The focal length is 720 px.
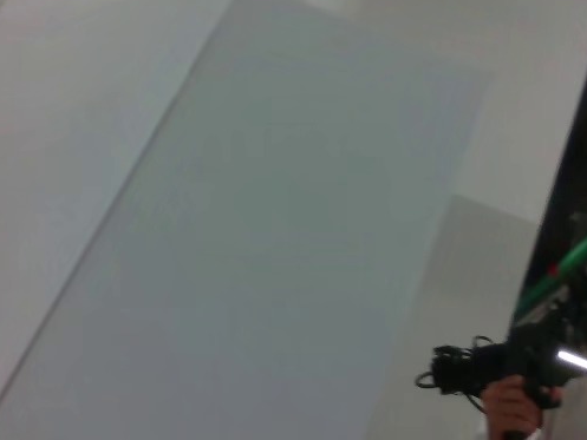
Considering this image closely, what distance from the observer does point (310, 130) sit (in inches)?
36.62

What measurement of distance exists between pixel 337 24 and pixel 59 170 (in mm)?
471

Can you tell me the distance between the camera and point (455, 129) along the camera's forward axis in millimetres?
950

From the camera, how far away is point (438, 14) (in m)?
2.165

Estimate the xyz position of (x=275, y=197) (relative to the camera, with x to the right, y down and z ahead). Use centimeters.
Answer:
(-2.2, -2.8, 88.9)

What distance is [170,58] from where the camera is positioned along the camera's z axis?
876 millimetres

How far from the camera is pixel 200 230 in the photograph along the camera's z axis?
0.862 metres

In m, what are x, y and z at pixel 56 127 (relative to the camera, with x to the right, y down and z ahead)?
(-0.223, -0.087, 0.669)

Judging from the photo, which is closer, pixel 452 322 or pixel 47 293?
pixel 47 293

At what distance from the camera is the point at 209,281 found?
838mm

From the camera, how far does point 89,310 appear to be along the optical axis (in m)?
0.811

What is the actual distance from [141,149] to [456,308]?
1.125m

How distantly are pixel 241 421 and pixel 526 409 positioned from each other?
1.518 ft

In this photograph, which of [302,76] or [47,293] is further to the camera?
[302,76]

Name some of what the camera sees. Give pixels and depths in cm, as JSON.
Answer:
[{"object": "person", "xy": [585, 413], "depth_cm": 107.6}]

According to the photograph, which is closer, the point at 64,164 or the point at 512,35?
the point at 64,164

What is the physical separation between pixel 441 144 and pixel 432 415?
0.944 metres

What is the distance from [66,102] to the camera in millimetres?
670
